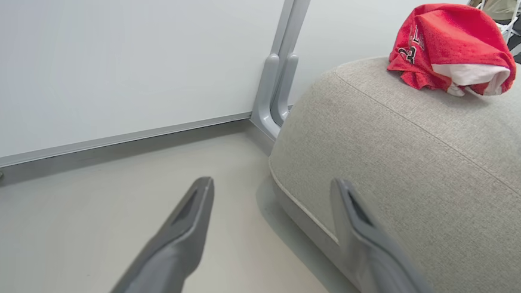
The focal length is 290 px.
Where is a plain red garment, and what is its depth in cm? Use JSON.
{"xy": [450, 54], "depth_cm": 35.8}
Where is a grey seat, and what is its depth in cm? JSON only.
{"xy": [503, 190], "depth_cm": 30.9}
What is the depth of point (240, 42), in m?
0.599
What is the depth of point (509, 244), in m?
0.300
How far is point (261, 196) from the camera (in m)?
0.648
